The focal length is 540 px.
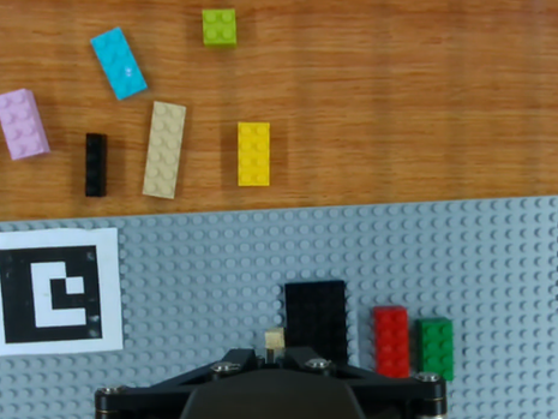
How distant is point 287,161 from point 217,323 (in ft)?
0.308

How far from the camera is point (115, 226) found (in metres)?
0.282

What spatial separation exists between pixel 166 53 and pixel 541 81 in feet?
0.645

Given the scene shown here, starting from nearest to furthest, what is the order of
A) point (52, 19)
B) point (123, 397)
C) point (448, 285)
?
point (123, 397), point (52, 19), point (448, 285)

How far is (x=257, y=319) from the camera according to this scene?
0.290 m

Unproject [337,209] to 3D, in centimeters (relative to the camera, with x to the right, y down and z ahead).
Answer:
(3.1, 0.0, 28.7)

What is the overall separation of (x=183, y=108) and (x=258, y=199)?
0.061 meters

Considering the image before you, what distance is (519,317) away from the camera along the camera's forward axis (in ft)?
0.977

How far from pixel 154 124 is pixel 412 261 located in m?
0.154

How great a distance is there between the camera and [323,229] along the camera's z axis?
0.945 feet

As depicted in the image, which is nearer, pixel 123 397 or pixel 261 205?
pixel 123 397

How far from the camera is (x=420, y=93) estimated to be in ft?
0.938

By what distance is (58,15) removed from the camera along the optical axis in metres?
0.273

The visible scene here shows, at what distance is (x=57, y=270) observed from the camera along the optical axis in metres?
0.281

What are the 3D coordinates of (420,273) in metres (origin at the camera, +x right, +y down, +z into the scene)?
(0.076, 0.034, 0.293)

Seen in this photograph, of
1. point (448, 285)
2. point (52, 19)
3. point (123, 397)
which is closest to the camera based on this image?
point (123, 397)

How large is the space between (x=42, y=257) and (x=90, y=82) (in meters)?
0.093

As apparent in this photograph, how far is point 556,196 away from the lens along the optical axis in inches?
11.54

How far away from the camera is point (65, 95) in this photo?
0.907 ft

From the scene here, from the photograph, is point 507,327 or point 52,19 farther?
point 507,327

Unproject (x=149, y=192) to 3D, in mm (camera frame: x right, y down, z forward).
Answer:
(-67, -9, 278)

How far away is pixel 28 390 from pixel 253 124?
0.607ft

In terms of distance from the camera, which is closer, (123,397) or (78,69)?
(123,397)
